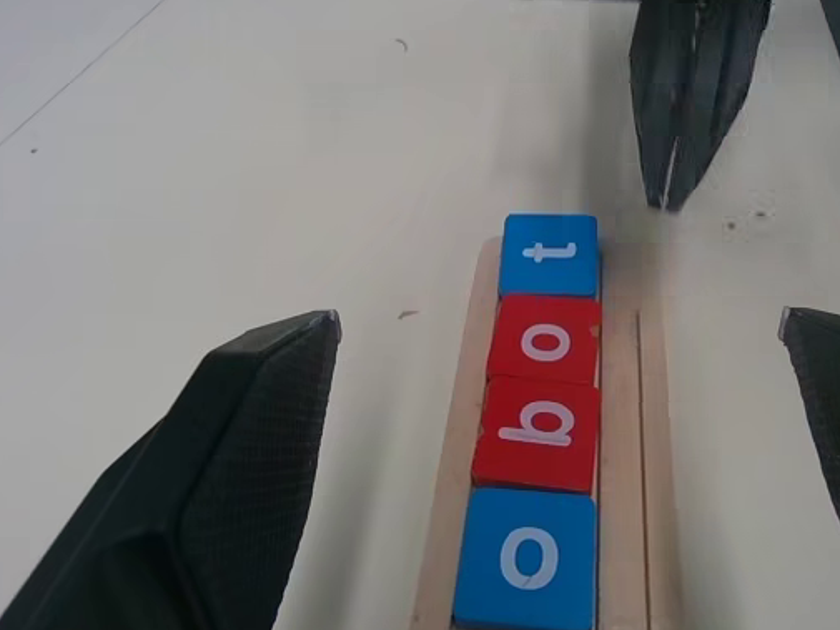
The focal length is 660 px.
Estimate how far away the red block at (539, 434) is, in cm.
17.1
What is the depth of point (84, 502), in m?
0.06
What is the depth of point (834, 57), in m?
0.30
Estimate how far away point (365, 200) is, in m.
0.26
